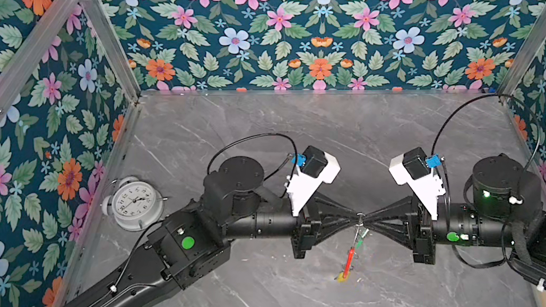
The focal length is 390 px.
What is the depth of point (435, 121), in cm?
116.1
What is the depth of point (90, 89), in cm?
104.5
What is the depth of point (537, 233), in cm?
47.7
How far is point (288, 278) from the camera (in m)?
0.874
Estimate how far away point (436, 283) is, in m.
0.866
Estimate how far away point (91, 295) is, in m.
0.436
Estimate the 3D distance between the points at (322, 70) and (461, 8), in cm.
42.7
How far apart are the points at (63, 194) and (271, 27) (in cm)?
67.7
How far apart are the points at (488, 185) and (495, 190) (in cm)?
1.0
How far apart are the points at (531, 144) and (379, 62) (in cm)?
51.0
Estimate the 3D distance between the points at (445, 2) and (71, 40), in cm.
95.8
